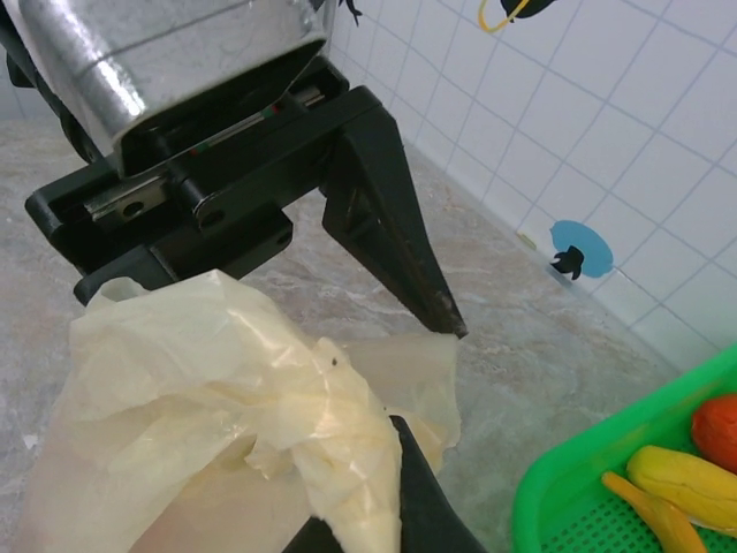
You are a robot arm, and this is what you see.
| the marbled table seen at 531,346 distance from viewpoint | 48.6 cm |
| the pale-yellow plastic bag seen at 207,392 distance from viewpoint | 8.0 cm |
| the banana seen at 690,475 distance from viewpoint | 36.9 cm |
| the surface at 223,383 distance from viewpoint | 7.7 cm |
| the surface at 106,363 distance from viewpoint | 8.7 cm |
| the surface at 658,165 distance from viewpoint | 47.1 cm |
